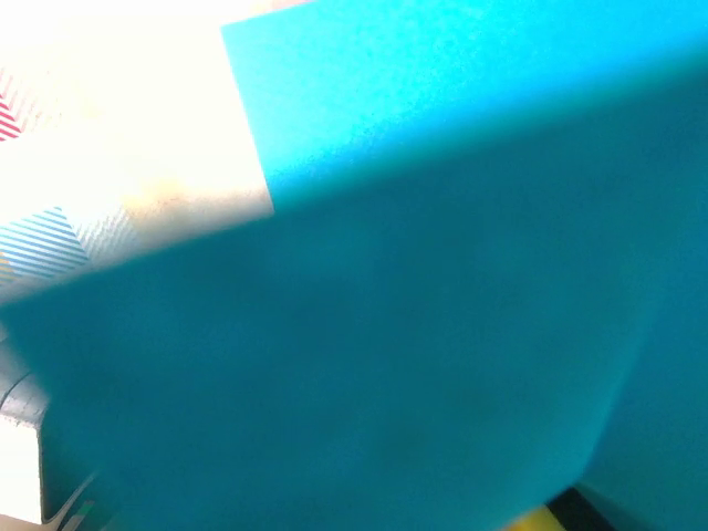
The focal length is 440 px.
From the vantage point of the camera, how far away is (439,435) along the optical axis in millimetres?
53

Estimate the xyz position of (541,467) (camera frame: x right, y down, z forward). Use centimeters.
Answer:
(2.6, 2.7, 5.8)

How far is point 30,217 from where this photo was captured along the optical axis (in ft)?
1.652

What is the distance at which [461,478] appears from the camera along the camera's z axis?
55 millimetres

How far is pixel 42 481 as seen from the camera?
0.102m

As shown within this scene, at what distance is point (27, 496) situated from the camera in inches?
4.07

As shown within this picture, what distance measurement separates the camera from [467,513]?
0.057m

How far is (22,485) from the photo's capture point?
0.102m

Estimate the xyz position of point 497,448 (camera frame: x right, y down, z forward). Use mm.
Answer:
(19, 23, 55)

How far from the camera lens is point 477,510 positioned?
0.057 meters

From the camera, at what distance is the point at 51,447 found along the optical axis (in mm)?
100

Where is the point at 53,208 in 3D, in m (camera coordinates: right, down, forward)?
(-0.351, -0.070, 0.512)
